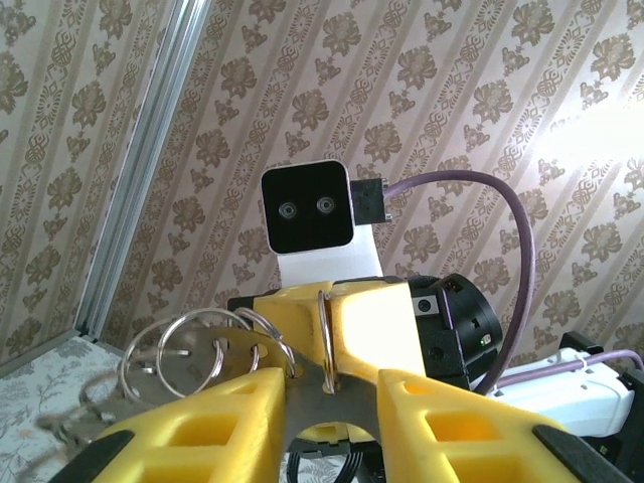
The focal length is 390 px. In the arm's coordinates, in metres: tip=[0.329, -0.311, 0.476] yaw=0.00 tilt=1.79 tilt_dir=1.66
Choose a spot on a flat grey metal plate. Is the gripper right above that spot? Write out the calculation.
Flat grey metal plate: pixel (303, 386)
Going straight down, the gripper lands at: (332, 385)
Gap right in the picture ≈ -0.006 m
Gap up in the picture ≈ 0.002 m
Picture right, in the arm's axes = (cos(yaw), sin(yaw)) = (cos(0.00), sin(0.00)) = (1.000, 0.000)
Picture up, in the arm's axes = (-sin(yaw), cos(yaw)) = (0.000, 1.000)
Move = gap right · picture right + gap up · picture up = -0.006 · (1.000, 0.000) + 0.002 · (0.000, 1.000) = (-0.006, 0.002) m
New position = tip + move = (0.329, -0.311) + (-0.006, 0.002) = (0.323, -0.309) m
Length of the move = √((-0.006)² + 0.002²) = 0.006 m
Lined up (within 0.02 m)? 0.006 < 0.02, so yes
